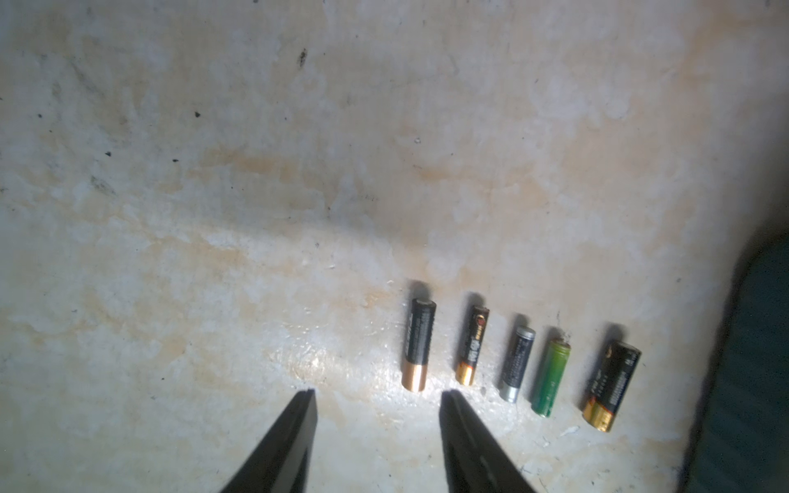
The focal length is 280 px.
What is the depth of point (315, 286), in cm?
16.0
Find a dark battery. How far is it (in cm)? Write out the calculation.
Location: (620, 360)
Edges: (593, 426), (626, 344)
Size in pixels = sqrt((626 - 593)^2 + (426 - 344)^2) = 88 px
Real size: about 4.9 cm
Depth = focal length * real size / size in pixels = 280 * 4.9 / 88 = 15.6 cm
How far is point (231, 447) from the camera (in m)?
0.175
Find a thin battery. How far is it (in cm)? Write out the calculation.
Location: (522, 344)
Edges: (505, 400), (526, 326)
Size in pixels = sqrt((526 - 505)^2 + (400 - 326)^2) = 77 px
Real size: about 4.3 cm
Depth = focal length * real size / size in pixels = 280 * 4.3 / 77 = 15.6 cm
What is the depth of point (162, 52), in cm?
14.3
